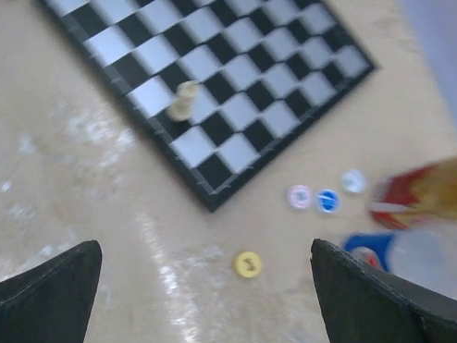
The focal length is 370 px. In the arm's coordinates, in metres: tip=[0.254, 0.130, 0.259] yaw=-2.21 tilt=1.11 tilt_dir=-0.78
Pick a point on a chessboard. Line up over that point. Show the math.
Chessboard: pixel (268, 52)
Spot straight below the gripper: (145, 270)
Offset right in the image ~ 0.138 m
Offset up in the image ~ 0.263 m
Image right, in the arm's axes = (cos(yaw), sin(yaw)) = (cos(-2.21), sin(-2.21)) = (-0.597, -0.803)
Image up, in the arm's axes = (-sin(yaw), cos(yaw)) = (0.803, -0.597)
Move = offset right * image right + offset up * image up = 0.138 * (-0.597, -0.803) + 0.263 * (0.803, -0.597) = (0.129, -0.268) m
New position = tip + move = (0.254, 0.130) + (0.129, -0.268) = (0.383, -0.138) m
Length of the move = sqrt(0.129**2 + (-0.268)**2) = 0.297 m
Lined up before the move (within 0.02 m)? 0.297 >= 0.02, so no
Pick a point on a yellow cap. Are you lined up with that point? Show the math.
Yellow cap: pixel (248, 262)
Spot straight below the gripper: (145, 270)
Offset right in the image ~ 0.111 m
Offset up in the image ~ 0.009 m
Image right, in the arm's axes = (cos(yaw), sin(yaw)) = (cos(-2.21), sin(-2.21)) = (-0.597, -0.803)
Image up, in the arm's axes = (-sin(yaw), cos(yaw)) = (0.803, -0.597)
Move = offset right * image right + offset up * image up = 0.111 * (-0.597, -0.803) + 0.009 * (0.803, -0.597) = (-0.059, -0.095) m
New position = tip + move = (0.254, 0.130) + (-0.059, -0.095) = (0.195, 0.035) m
Length of the move = sqrt((-0.059)**2 + (-0.095)**2) = 0.112 m
Lined up (within 0.02 m)? 0.112 >= 0.02, so no
